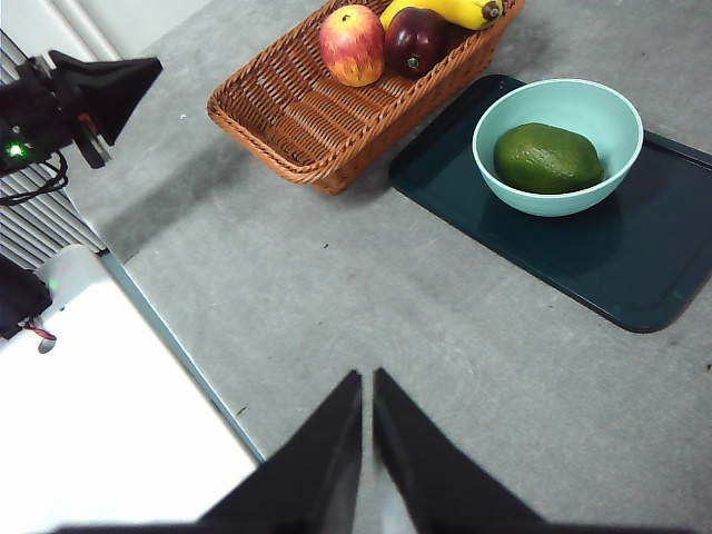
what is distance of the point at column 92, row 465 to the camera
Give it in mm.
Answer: Somewhere near 403mm.
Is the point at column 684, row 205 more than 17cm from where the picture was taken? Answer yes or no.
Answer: Yes
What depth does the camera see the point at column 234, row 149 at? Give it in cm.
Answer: It's about 56.3cm away.
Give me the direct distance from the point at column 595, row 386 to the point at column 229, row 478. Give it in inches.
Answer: ~10.5in
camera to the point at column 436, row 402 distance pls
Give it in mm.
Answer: 358mm from the camera.
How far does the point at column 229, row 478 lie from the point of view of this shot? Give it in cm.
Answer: It's about 36.9cm away.
